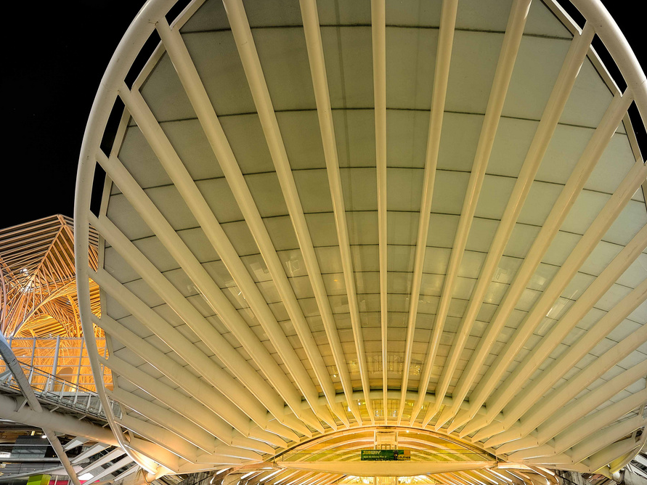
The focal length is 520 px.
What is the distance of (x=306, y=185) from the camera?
14.0m

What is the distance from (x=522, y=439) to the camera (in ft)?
82.0

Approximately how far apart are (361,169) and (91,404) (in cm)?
2437

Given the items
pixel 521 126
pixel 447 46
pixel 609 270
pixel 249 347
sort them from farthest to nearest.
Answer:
pixel 249 347
pixel 609 270
pixel 521 126
pixel 447 46

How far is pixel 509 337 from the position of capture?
19.7 m

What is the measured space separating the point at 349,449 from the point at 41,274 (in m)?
28.4

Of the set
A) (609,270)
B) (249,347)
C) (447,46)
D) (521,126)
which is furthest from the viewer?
(249,347)

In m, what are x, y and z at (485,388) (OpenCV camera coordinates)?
(7.25, 6.51, 22.35)

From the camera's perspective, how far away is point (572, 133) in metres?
11.4

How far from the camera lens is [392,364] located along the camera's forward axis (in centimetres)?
2572

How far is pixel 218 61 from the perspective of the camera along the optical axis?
11.4 meters

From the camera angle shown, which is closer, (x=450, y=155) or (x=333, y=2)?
(x=333, y=2)

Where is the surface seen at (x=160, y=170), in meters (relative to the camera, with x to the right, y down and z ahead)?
(-4.03, -1.81, 13.89)

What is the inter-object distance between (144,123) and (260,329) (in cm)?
1044

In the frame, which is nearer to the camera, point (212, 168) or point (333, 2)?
point (333, 2)

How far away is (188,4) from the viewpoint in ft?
34.9

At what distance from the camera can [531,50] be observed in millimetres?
10090

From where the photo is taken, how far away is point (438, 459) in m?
39.1

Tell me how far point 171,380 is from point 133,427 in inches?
166

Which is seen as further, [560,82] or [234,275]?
[234,275]

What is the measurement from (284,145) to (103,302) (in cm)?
968

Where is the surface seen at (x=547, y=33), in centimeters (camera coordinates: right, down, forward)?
(446, -414, 989)

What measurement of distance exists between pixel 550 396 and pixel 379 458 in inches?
559
